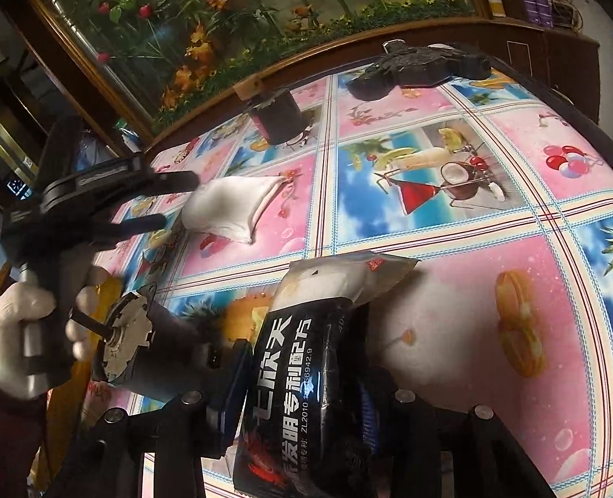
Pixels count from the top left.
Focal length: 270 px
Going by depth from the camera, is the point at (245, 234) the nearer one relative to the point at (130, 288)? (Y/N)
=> Y.
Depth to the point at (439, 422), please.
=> I'd say 2.6 in.
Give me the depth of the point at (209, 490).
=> That's 4.2 in.
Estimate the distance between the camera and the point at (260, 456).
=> That's 2.8 in.
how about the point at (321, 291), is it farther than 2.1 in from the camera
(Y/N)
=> Y.
